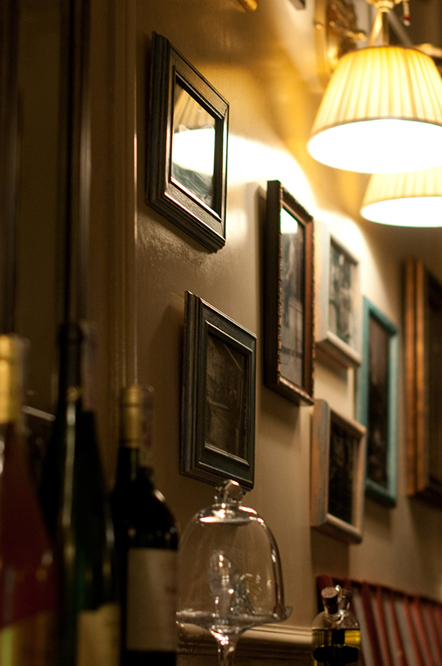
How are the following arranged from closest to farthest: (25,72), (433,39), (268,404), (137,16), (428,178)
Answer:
1. (25,72)
2. (137,16)
3. (268,404)
4. (428,178)
5. (433,39)

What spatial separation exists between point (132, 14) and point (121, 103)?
17 cm

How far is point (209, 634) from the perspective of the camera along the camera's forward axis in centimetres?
207

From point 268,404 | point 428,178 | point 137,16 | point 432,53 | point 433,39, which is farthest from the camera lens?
point 433,39

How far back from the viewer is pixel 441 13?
17.5ft

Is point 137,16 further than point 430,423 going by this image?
No

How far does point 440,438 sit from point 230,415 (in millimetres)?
2263

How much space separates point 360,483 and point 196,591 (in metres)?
1.54

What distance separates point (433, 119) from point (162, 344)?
0.93m

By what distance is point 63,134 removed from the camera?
1600mm

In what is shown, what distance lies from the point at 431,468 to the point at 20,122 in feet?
9.35

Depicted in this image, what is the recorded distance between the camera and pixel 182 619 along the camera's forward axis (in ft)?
5.82

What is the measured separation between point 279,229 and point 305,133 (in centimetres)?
53

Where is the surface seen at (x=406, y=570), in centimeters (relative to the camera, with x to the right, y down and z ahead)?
(61, 78, 393)

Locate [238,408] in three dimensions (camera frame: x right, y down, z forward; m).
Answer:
(0.03, 0.15, 2.33)

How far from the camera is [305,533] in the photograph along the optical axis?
282cm

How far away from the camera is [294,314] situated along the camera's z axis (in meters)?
2.77

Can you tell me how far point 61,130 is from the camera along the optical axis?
1.60 meters

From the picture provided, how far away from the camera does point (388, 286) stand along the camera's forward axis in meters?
3.96

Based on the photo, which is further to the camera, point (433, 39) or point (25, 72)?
point (433, 39)

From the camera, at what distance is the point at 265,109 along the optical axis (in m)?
2.76

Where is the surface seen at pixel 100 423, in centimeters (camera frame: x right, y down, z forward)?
(-17, 13, 174)

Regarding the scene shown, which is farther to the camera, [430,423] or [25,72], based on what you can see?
[430,423]
